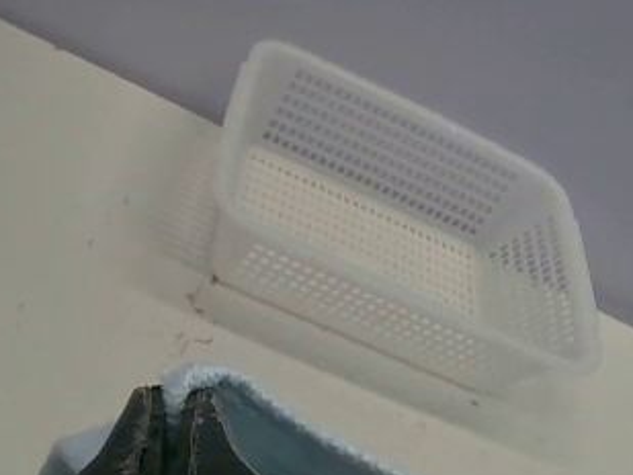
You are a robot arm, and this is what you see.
How far is the spot at x=89, y=166 from the spot at x=31, y=82, in millimeters? A rough figure will do.
Answer: 109
distance from the spot at x=476, y=232 to the spot at x=455, y=111, in millimeters? A rough figure will do.
Answer: 136
Depth to the spot at x=476, y=232, please. In millimeters, please. A rough figure will do.
Answer: 854
Report the depth value at the spot at x=388, y=132. In millimeters, please. A rough figure will do.
Answer: 796
How far is the spot at x=119, y=138 from me, looking through this camera, in millimeters? A rough figure will do.
Answer: 720
which is deeper the spot at x=89, y=166 or the spot at x=580, y=144
Answer: spot at x=580, y=144
Give me the depth of the spot at x=31, y=82. In millimeters, please. A rough figure will do.
Answer: 713
How far does the camera sit from the spot at x=455, y=111, in millimeters? A rough figure will do.
Answer: 791
